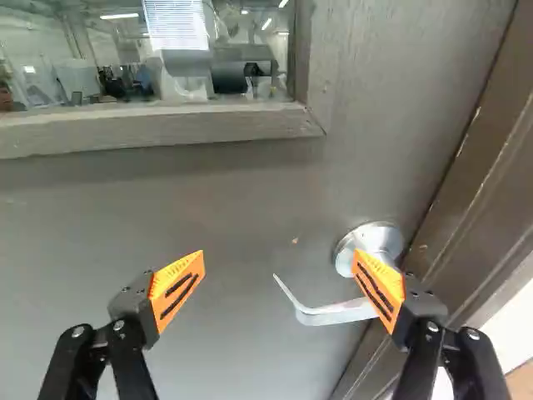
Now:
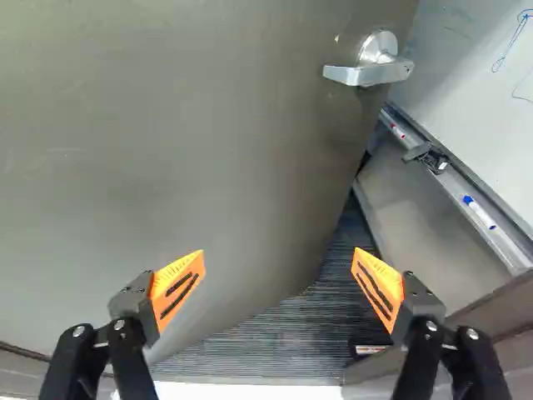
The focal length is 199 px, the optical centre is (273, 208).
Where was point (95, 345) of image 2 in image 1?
on the gripper
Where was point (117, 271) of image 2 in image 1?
hidden
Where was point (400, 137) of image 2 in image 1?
hidden
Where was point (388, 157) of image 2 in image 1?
hidden
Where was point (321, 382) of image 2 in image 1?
out of view
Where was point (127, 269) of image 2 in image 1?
hidden
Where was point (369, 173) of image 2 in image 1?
hidden
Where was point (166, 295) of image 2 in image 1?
on the gripper
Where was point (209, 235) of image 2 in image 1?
hidden
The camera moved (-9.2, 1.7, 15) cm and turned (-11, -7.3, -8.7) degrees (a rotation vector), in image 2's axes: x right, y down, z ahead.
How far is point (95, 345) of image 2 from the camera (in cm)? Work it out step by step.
Same point in image 1: it moves with the camera, so can't triangulate
Depth ≈ 9.8 cm
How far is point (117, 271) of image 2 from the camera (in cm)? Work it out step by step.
Same point in image 1: hidden, so can't triangulate
Depth ≈ 39.2 cm
